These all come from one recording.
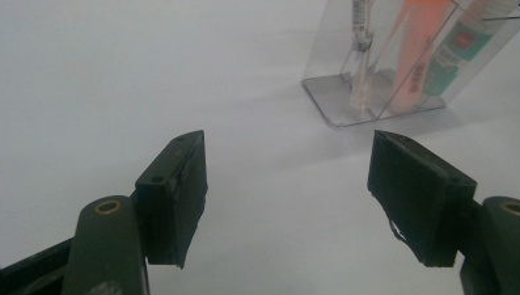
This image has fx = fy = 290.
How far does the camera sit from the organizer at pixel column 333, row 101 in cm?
23.1cm
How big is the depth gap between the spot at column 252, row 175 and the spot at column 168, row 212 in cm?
11.4cm
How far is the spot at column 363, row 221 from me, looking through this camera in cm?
17.4cm
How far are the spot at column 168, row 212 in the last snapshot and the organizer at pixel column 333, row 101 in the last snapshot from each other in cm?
18.9cm
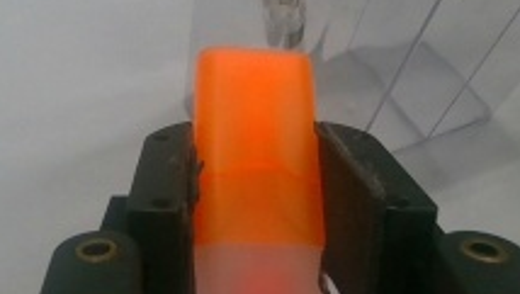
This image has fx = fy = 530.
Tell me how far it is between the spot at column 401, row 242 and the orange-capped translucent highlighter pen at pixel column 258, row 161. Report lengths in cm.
2.5cm
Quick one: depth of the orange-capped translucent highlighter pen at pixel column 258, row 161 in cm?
8.6cm
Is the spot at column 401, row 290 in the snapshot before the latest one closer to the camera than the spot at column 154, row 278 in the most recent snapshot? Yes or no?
no
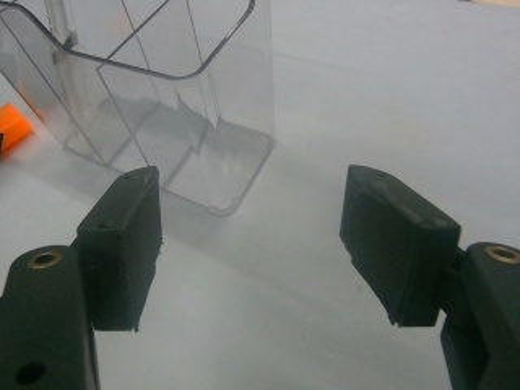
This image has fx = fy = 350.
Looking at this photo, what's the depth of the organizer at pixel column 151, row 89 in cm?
11.7cm
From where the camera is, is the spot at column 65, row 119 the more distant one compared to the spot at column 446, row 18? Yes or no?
no
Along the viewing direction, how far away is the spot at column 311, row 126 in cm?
21.0cm
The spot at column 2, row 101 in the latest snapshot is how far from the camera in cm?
24.5cm
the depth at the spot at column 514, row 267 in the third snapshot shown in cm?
6.9cm
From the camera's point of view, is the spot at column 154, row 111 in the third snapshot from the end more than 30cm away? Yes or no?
no
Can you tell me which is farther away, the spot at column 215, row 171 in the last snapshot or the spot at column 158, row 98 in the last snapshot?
the spot at column 215, row 171 in the last snapshot
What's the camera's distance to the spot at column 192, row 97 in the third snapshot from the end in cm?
21.8cm
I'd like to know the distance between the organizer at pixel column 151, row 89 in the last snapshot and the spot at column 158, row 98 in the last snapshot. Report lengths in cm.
0.3cm
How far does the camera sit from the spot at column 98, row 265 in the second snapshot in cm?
6.5cm
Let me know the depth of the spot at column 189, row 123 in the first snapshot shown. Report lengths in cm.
20.1cm
